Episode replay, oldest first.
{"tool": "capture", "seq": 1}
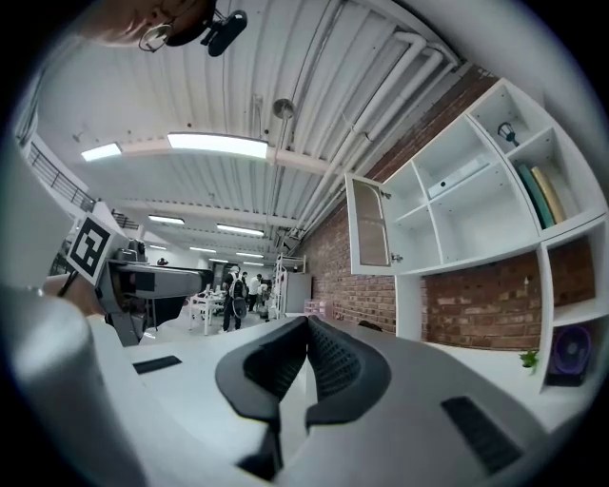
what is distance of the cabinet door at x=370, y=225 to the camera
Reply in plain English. Close to 81 centimeters.
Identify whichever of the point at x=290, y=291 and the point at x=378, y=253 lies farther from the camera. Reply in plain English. The point at x=290, y=291 is the farther one.
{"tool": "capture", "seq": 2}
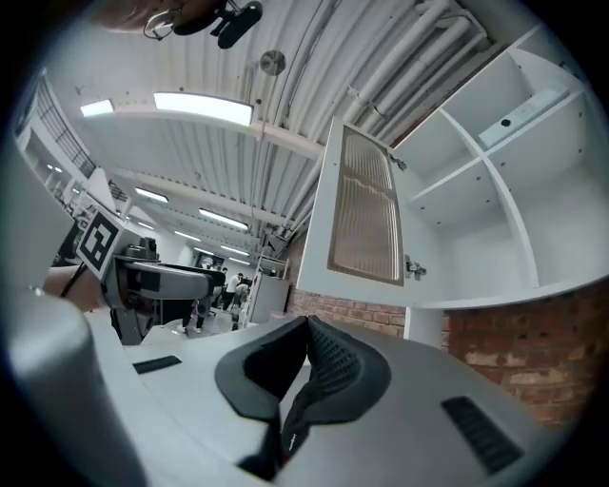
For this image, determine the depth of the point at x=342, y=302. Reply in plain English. Depth: 114 centimeters.
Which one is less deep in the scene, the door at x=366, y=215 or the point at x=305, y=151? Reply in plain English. The door at x=366, y=215 is the nearer one.
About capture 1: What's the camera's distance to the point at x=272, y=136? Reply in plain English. 165 centimeters from the camera.
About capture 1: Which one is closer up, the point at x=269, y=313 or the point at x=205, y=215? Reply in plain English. Going with the point at x=205, y=215.
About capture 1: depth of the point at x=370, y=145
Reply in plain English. Maybe 130 centimeters.
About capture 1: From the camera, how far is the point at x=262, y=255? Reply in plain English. Its depth is about 490 centimeters.
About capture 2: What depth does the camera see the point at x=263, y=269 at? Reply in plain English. Its depth is about 331 centimeters.
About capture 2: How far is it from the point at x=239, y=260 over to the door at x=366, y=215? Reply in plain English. I get 492 centimeters.
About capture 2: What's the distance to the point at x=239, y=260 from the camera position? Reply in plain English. Depth: 458 centimeters.
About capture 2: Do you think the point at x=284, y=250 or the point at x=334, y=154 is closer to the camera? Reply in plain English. the point at x=334, y=154
